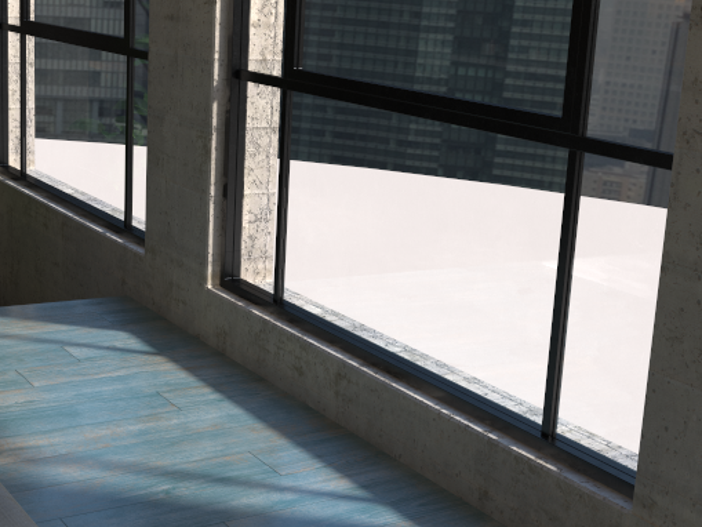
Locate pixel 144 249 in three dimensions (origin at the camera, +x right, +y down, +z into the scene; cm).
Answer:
(-70, -5, 416)

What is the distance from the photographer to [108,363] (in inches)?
137

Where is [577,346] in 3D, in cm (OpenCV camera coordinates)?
(45, 17, 243)

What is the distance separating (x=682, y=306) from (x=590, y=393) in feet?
1.23

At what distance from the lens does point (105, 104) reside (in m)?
4.45

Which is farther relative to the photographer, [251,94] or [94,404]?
[251,94]

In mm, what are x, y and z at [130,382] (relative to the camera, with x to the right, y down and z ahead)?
(-595, 322, 3321)

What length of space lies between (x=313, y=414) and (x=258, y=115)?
891mm

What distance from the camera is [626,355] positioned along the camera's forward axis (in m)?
2.32

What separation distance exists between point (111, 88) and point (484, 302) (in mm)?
2189

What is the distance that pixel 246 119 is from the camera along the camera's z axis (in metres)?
3.55

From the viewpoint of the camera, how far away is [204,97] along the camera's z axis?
3.61 meters

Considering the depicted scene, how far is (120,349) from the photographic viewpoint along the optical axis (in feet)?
11.8

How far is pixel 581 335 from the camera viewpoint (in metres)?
2.42

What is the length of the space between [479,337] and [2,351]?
60.2 inches

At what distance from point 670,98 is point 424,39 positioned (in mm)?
769

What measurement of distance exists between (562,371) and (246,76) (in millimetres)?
1475

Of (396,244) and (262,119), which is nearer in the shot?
(396,244)

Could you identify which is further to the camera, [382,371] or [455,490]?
[382,371]

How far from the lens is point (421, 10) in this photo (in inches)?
110

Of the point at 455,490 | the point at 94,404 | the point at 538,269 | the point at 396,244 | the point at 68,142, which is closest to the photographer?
the point at 538,269

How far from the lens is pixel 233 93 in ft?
11.7

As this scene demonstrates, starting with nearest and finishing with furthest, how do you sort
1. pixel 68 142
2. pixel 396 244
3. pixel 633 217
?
1. pixel 633 217
2. pixel 396 244
3. pixel 68 142
